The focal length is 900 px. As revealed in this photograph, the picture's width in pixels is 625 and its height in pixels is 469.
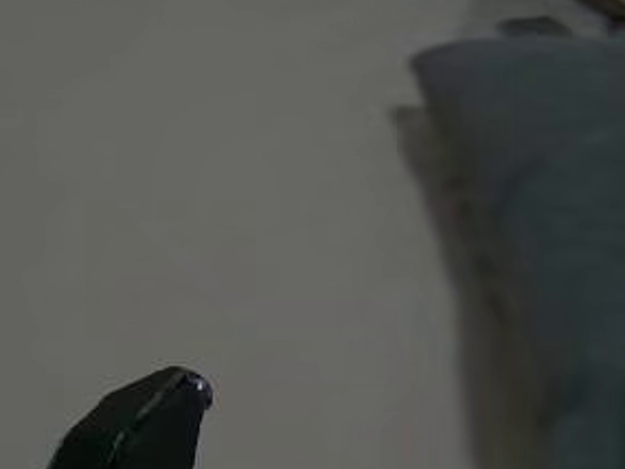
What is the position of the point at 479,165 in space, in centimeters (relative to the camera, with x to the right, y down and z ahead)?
(7.7, -3.1, 41.1)

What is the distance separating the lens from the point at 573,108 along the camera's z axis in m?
0.39

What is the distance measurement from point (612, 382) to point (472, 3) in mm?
398

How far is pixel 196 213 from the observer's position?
499 millimetres

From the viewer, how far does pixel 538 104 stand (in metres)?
0.40

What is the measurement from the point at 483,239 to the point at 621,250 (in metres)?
0.09

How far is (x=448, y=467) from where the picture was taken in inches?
15.09

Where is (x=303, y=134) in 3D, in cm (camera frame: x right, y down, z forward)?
(-0.3, -5.7, 53.6)

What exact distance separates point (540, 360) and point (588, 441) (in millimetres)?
44

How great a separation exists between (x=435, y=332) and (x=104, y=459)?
35.9cm

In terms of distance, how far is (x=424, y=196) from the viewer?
1.626 feet

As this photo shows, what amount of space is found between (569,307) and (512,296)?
0.04m

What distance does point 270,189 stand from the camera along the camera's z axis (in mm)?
507

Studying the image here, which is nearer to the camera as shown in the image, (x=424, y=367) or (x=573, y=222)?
(x=573, y=222)

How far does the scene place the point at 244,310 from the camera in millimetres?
451

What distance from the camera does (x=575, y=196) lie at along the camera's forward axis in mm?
346

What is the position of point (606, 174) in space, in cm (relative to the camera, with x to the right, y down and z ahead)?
(11.5, -2.3, 34.6)

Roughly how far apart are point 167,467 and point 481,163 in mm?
328

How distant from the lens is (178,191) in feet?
1.68
